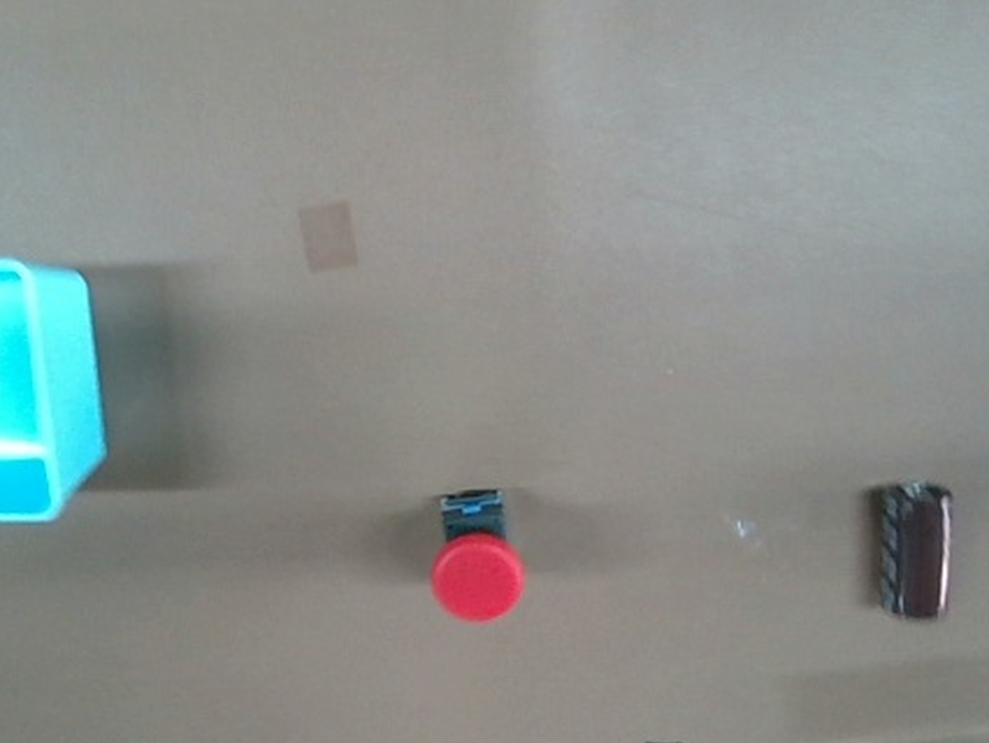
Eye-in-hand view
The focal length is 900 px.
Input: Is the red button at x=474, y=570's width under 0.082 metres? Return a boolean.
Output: True
